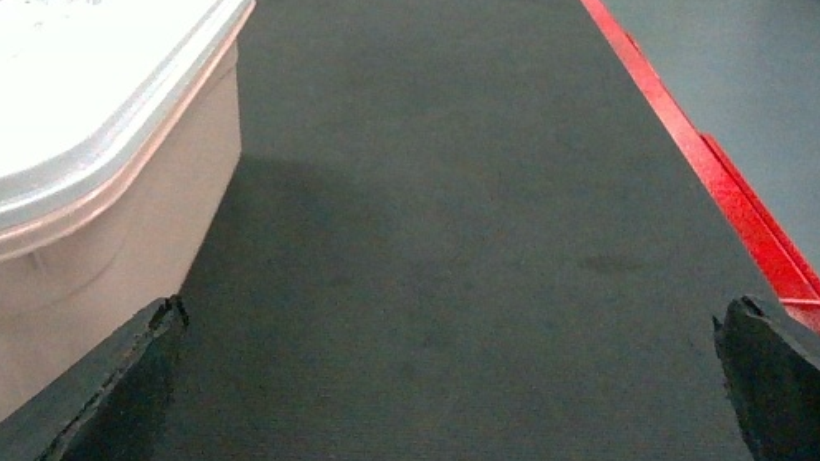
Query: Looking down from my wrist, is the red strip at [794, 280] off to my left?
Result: no
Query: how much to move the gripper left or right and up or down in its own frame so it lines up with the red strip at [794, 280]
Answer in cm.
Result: right by 25.8 cm, down by 21.4 cm
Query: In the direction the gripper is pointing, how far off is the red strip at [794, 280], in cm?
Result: 26.8 cm
